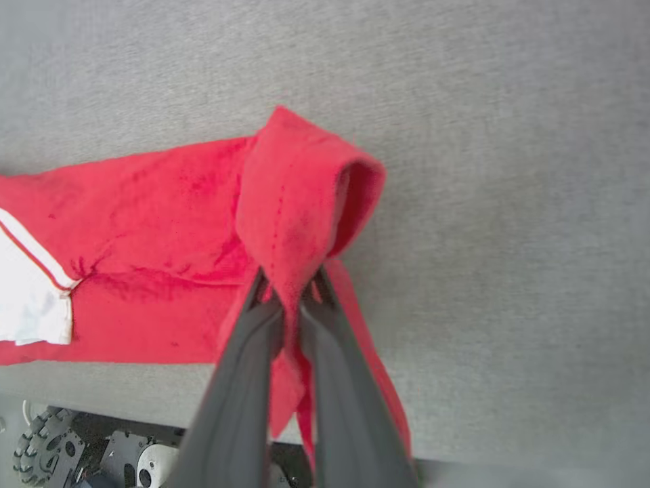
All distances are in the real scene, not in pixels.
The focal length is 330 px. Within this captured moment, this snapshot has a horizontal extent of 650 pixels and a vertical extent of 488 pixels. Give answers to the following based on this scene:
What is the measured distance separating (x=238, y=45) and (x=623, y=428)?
11.18 inches

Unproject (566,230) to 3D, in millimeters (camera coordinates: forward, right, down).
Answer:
(163, 110, -6)

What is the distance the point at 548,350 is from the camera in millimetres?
167

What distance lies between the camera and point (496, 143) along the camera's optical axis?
167 mm

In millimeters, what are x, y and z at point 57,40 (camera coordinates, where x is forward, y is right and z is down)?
(245, -222, -170)

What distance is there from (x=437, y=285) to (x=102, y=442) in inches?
25.40

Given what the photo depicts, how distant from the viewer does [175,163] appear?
197mm

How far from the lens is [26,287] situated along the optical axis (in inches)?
8.94

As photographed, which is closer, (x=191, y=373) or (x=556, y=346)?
(x=556, y=346)

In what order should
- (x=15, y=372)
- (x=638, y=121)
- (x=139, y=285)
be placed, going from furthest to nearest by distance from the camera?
1. (x=15, y=372)
2. (x=139, y=285)
3. (x=638, y=121)

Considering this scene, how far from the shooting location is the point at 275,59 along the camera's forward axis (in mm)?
192

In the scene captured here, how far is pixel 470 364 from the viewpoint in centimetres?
17.6

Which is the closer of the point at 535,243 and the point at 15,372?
the point at 535,243

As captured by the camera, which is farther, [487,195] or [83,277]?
[83,277]

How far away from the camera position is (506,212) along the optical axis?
16.7cm

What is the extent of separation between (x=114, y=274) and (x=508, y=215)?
23.8cm

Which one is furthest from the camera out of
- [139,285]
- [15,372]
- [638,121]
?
[15,372]

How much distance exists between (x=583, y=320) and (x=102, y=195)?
0.277m

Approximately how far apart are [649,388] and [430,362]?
9.3 cm

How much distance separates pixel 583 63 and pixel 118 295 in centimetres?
29.1

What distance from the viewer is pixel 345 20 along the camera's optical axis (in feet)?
0.603

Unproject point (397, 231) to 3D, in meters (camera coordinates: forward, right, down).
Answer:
(0.178, 0.037, -0.007)

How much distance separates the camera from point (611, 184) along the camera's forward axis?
15.8 centimetres
